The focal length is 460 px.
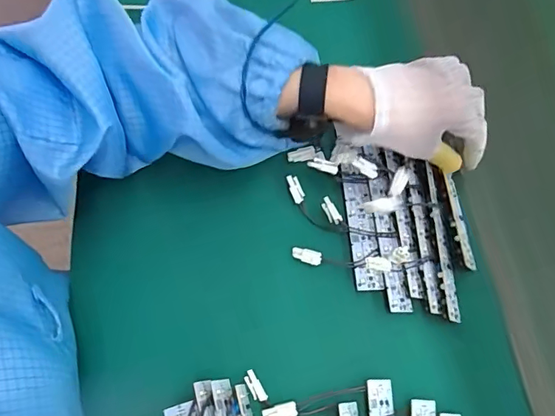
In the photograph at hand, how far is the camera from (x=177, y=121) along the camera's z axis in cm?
33.2

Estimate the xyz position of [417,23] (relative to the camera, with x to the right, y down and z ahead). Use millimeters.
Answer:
(234, -305, 763)

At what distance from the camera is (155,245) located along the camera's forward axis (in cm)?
41.4

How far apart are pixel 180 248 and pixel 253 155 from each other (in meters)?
0.108

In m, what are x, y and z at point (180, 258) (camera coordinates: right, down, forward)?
(-0.087, 0.046, 0.413)

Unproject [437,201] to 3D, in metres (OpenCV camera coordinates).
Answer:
(0.143, -0.006, 0.400)

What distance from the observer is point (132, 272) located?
16.03 inches

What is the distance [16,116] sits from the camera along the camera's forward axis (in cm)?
29.1

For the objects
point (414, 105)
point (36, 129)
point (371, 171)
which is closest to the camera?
point (36, 129)

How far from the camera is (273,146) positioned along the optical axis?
0.392 m

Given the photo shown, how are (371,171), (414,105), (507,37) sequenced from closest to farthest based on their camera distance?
(414,105) < (371,171) < (507,37)

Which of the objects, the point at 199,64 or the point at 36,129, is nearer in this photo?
the point at 36,129

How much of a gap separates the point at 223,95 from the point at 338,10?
0.439m

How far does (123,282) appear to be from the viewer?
405 mm

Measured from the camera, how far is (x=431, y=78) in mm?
354

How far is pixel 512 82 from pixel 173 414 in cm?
81.8

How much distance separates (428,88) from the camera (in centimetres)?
34.6

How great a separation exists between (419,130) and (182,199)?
0.213 meters

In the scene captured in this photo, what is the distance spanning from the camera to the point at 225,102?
351 millimetres

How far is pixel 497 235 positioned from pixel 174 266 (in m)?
0.349

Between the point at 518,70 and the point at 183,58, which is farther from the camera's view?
the point at 518,70

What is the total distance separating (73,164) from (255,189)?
0.155 m
